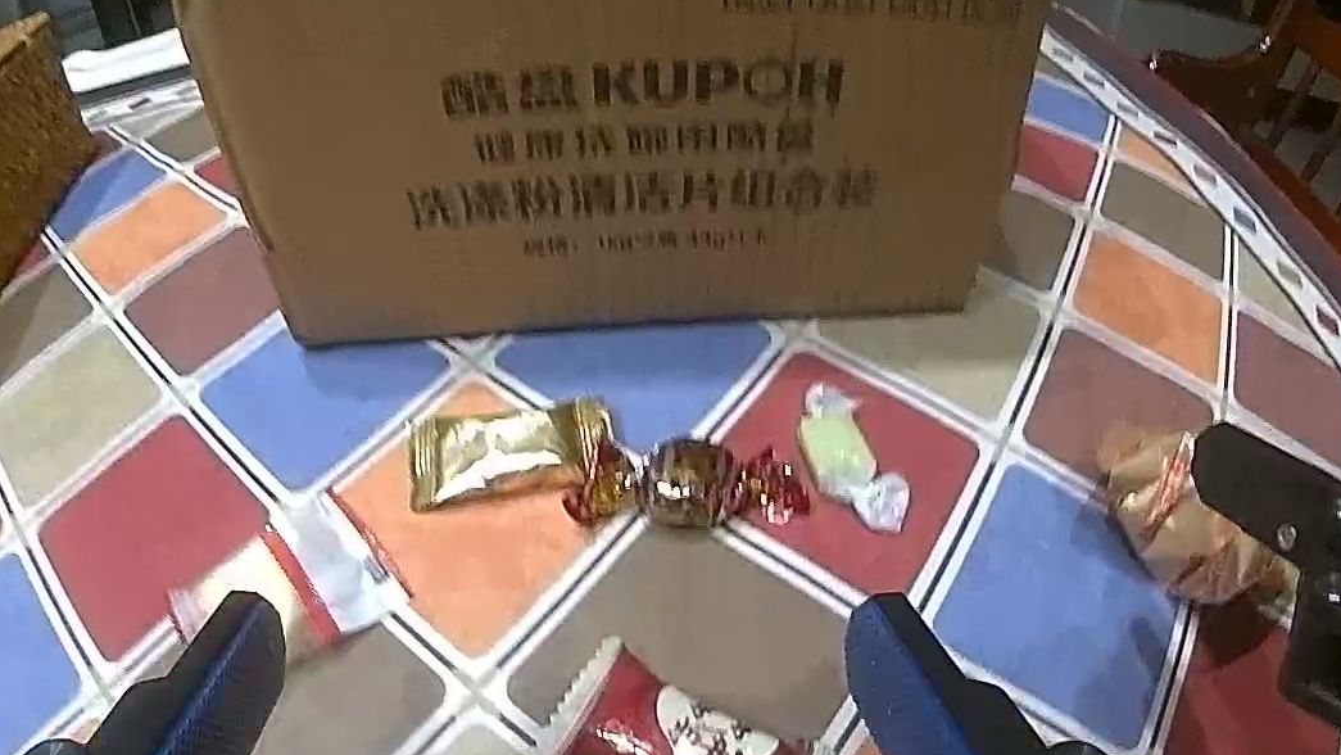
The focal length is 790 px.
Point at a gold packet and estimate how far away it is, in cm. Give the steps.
Pixel: (462, 456)
Endpoints: (411, 465), (600, 443)
Size in pixels = √((600 - 411)² + (465 - 443)²) = 190 px
Actual size ≈ 5.4 cm
Distance = focal length · actual size / size in pixels = 790 · 5.4 / 190 = 22.5 cm
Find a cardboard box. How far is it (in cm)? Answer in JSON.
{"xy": [640, 57], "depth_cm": 18.1}
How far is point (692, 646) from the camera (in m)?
0.181
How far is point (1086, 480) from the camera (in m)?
0.200
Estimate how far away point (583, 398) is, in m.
0.228
